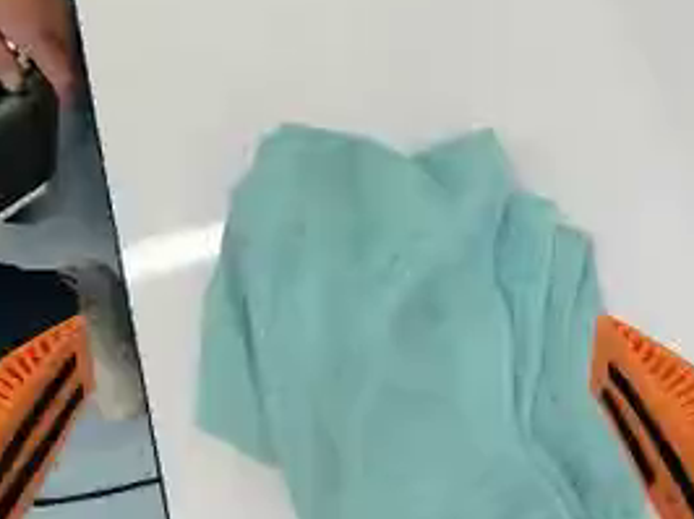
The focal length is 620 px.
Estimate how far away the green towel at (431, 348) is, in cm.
27.1
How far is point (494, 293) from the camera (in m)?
0.27
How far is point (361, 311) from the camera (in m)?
0.26
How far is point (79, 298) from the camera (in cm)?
112.4
